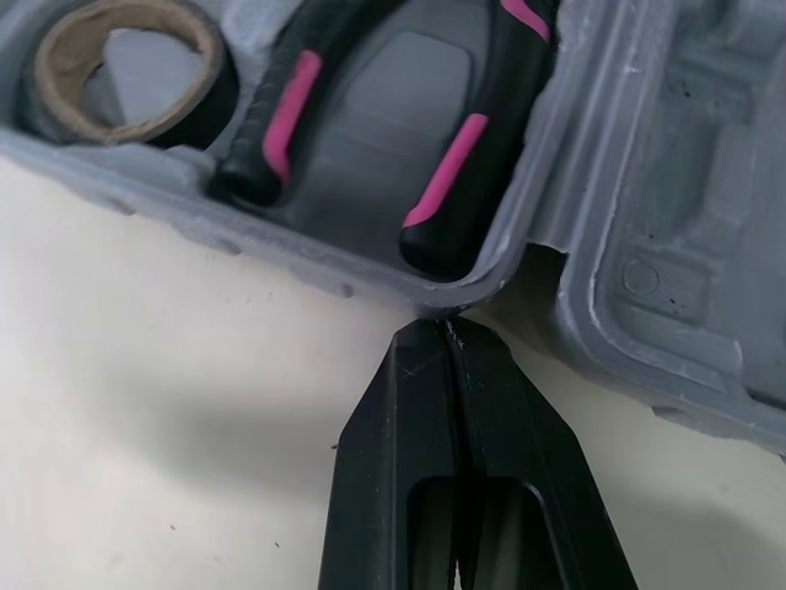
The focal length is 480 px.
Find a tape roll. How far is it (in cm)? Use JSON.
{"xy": [66, 55], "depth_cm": 9.9}
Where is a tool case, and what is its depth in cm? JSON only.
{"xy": [645, 191], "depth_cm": 9.7}
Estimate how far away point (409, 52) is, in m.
0.11
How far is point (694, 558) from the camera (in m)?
0.09
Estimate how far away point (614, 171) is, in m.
0.09
